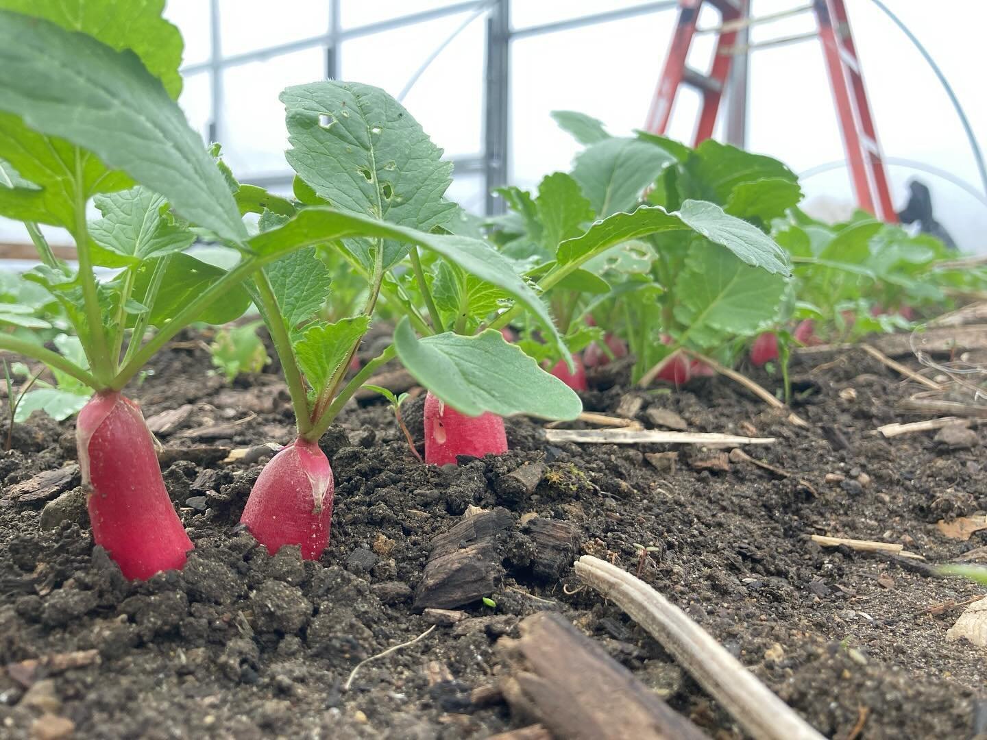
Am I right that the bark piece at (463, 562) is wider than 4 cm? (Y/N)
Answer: N.
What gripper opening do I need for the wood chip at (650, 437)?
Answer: 0.4 cm.
